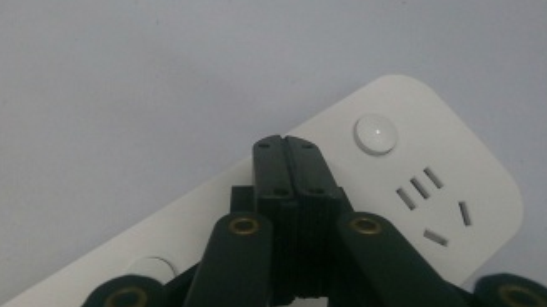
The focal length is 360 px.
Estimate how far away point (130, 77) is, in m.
0.153
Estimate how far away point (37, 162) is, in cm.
13.6
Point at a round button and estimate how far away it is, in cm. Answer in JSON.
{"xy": [376, 130], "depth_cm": 11.7}
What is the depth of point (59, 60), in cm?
15.3
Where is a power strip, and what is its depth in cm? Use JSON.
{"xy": [419, 174], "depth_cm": 11.4}
